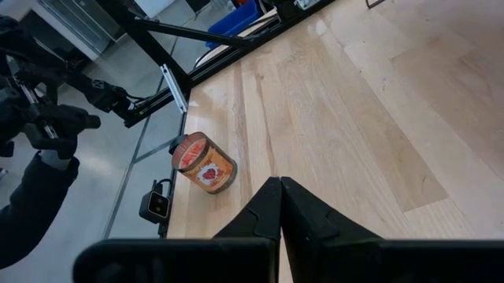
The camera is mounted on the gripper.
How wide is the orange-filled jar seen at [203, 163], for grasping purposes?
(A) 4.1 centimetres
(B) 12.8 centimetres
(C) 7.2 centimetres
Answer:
C
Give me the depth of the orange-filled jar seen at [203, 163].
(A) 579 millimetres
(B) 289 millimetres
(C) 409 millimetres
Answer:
C
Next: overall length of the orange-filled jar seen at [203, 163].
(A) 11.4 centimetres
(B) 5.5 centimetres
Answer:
A
